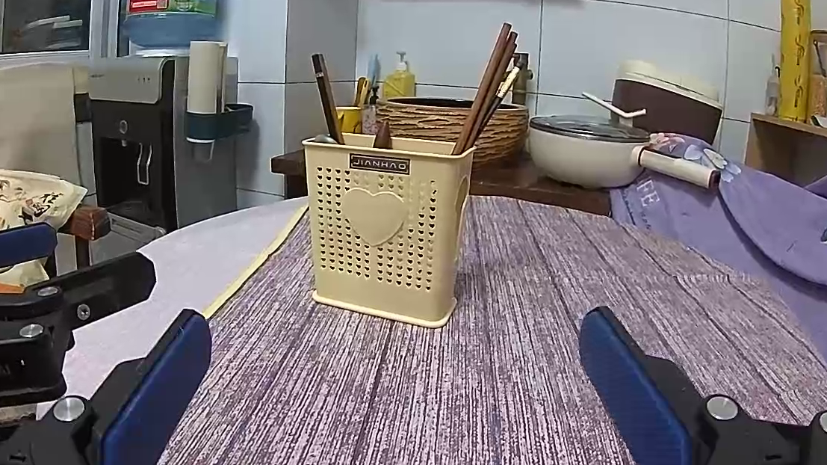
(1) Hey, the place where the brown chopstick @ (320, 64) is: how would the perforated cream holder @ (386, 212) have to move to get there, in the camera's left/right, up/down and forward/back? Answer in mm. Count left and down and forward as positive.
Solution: 66, -140, 56
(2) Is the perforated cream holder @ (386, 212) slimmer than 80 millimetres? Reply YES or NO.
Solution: NO.
